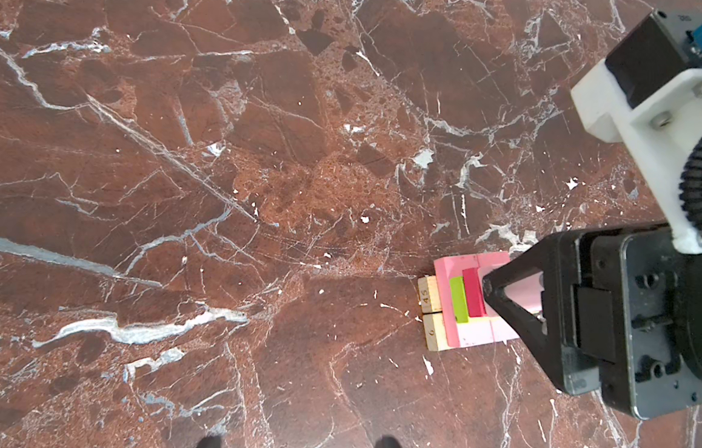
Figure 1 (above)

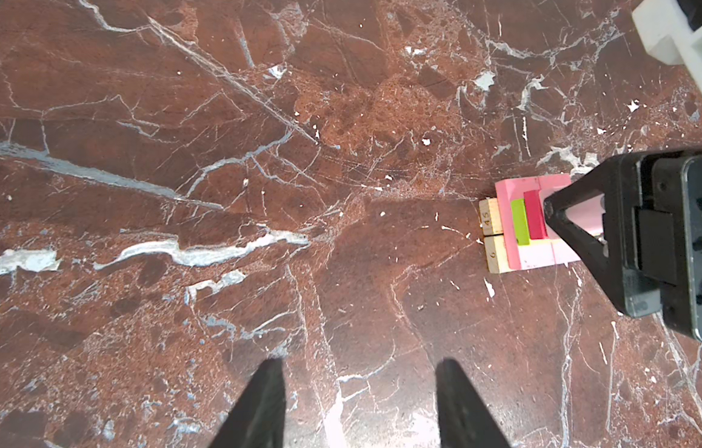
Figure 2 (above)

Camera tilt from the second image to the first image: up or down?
up
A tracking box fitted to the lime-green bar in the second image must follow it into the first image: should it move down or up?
down
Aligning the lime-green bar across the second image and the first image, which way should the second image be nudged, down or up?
down
